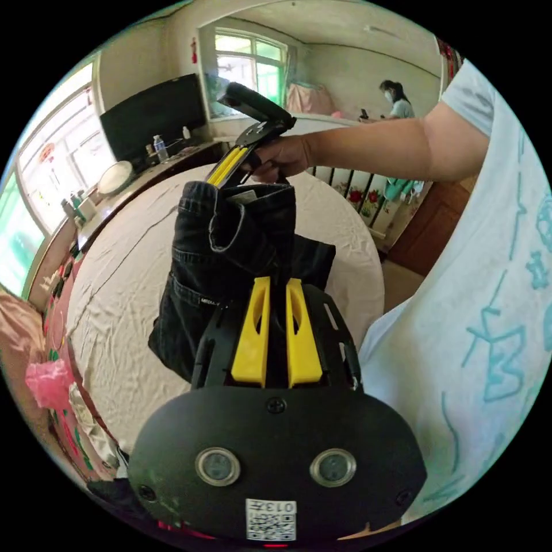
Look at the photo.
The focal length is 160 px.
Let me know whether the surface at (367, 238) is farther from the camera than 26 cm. Yep.
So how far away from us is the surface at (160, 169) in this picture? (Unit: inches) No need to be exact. 37 in.
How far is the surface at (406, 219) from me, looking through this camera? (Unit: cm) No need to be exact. 104 cm.
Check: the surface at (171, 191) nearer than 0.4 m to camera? Nope.
